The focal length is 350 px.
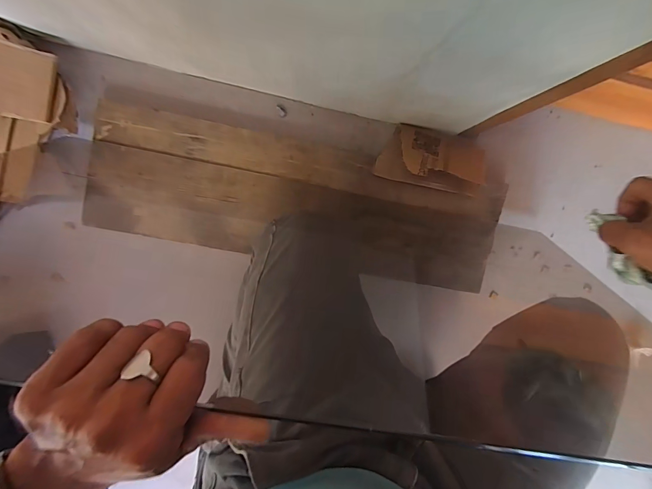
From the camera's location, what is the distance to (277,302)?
1.505 feet

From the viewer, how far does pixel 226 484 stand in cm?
38.5

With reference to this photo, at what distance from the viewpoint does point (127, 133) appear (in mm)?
616

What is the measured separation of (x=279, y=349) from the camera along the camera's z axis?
0.431 metres

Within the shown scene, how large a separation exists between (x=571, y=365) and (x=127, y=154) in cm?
76.1

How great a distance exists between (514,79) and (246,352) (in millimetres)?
469

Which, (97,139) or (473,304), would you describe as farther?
(473,304)

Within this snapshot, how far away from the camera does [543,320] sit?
48.8 cm

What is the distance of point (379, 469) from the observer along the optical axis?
382 mm

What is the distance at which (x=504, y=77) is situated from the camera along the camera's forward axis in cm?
39.6

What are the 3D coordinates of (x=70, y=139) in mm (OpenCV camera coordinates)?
(-444, -183, 615)

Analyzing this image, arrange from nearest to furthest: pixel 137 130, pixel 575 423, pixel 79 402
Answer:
pixel 79 402 < pixel 575 423 < pixel 137 130

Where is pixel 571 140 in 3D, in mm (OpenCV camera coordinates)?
(486, -206, 673)

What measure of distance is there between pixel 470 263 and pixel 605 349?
10.62 inches

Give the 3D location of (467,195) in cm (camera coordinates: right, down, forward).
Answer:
(26.5, -9.1, 63.9)

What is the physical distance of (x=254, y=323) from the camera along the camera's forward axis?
0.465 meters

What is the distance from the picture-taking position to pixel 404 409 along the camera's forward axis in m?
0.420

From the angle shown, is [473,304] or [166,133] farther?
[473,304]

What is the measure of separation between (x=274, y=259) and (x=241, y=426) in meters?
0.302

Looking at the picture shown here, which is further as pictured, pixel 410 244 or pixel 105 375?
pixel 410 244

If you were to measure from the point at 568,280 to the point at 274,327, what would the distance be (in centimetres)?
64.0

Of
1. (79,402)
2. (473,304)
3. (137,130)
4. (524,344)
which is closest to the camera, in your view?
(79,402)

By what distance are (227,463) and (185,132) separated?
1.703ft
